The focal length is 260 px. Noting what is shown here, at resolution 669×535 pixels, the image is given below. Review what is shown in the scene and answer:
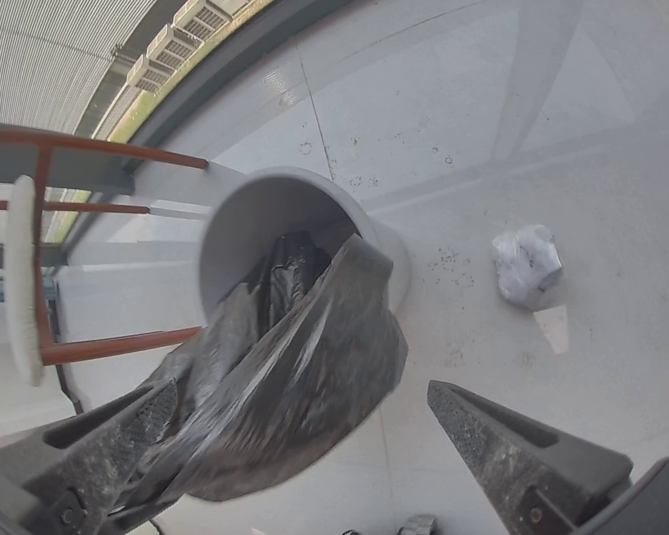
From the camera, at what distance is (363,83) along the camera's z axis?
0.423 metres

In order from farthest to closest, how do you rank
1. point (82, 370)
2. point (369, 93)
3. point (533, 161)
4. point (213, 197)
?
point (82, 370) > point (213, 197) > point (369, 93) > point (533, 161)

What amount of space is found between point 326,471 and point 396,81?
0.776 meters

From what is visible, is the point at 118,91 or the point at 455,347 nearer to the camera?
the point at 455,347

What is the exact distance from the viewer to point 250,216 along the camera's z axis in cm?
27.8

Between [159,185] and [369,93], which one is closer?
[369,93]

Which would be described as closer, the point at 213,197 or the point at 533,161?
the point at 533,161

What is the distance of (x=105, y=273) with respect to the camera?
3.188 feet

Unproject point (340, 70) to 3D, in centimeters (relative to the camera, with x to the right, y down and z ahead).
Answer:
(2.1, -38.1, 43.9)

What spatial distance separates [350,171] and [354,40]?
0.919ft

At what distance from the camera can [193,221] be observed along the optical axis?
0.638 m

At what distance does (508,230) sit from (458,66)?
0.906ft

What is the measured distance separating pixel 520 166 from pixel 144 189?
3.419 ft

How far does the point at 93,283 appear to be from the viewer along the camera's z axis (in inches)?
42.24

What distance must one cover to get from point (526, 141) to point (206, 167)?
0.681 m

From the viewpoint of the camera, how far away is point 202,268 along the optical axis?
275 millimetres

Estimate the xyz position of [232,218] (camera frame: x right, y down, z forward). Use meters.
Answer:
(-0.109, -0.053, 0.269)

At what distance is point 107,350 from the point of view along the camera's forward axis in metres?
0.324

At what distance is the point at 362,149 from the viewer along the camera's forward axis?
43.6 centimetres

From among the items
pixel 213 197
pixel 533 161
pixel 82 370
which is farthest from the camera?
pixel 82 370

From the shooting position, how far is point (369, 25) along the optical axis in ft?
1.323

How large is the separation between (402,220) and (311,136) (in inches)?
9.44

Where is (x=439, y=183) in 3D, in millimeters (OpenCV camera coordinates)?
(163, -128, 387)
